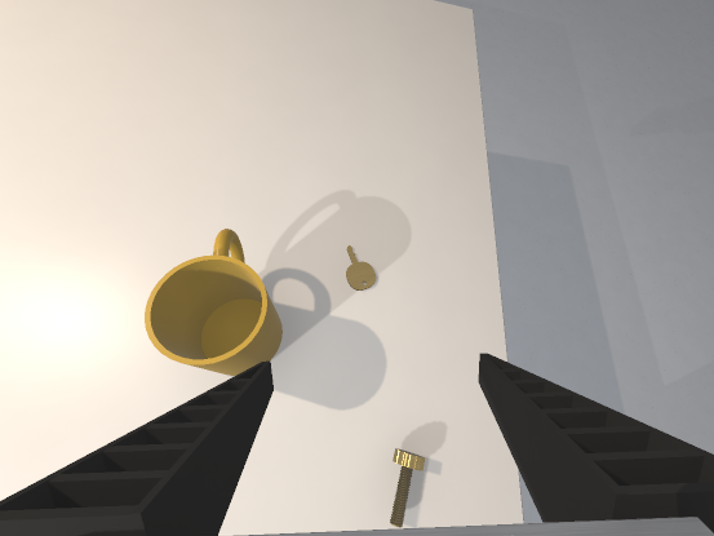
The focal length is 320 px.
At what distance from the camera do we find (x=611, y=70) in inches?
61.31

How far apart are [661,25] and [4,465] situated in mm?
3054

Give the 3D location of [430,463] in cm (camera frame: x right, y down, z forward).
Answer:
(6.1, 16.0, 25.5)

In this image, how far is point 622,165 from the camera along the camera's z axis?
4.268ft

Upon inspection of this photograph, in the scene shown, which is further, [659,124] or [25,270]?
[659,124]

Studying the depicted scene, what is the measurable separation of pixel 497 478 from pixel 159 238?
1.197 feet

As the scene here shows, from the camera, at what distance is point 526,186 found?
1.192 meters

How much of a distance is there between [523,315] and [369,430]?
0.896m

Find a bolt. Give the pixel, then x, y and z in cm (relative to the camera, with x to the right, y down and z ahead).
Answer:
(404, 479), at (3.7, 16.0, 23.6)

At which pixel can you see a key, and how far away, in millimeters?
[359, 273], 309 millimeters

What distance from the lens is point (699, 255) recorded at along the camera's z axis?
1.163m

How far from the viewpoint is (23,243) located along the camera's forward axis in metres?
0.290

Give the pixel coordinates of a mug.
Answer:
[214, 311]

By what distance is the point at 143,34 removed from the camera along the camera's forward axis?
40.1cm

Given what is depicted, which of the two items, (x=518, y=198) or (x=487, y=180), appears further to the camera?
(x=518, y=198)

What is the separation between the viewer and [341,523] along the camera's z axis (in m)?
0.235

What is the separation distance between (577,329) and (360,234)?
3.283ft

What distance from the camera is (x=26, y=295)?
27.4 cm

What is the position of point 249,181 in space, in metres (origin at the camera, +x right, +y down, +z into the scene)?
(-0.111, -0.091, 0.338)

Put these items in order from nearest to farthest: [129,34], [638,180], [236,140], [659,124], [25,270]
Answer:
[25,270], [236,140], [129,34], [638,180], [659,124]
